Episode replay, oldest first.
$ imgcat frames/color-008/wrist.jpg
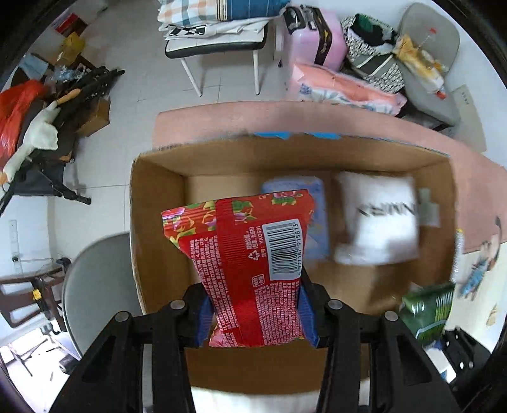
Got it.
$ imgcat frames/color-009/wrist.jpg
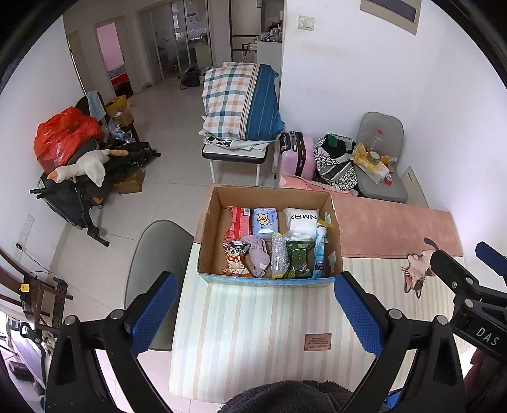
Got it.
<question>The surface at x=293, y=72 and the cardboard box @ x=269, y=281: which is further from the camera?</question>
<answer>The surface at x=293, y=72.</answer>
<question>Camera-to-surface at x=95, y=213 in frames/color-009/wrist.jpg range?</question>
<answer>1494 mm.</answer>
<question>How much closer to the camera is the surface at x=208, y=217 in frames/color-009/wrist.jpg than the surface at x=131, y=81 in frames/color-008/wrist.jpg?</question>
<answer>495 mm.</answer>
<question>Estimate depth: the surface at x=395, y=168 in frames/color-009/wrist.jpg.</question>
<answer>1197 mm.</answer>
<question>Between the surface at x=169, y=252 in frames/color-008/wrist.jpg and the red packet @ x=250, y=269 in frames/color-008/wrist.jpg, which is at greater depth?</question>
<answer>The surface at x=169, y=252 in frames/color-008/wrist.jpg.</answer>
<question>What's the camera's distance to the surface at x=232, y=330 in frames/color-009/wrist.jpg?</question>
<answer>442 mm.</answer>
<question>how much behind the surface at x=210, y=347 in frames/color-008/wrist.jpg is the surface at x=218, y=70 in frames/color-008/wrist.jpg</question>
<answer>741 mm.</answer>
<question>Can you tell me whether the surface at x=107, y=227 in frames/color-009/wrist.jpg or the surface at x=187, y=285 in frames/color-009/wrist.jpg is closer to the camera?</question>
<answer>The surface at x=187, y=285 in frames/color-009/wrist.jpg.</answer>
